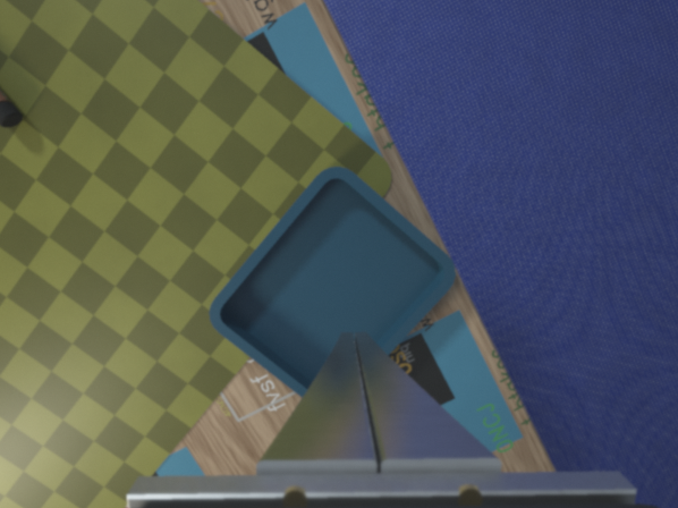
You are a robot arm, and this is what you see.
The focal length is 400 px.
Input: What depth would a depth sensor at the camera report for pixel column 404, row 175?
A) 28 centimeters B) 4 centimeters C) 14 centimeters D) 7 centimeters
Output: A
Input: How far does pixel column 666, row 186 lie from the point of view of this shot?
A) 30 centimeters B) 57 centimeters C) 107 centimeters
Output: C
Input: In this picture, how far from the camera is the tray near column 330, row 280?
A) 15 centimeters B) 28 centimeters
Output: B
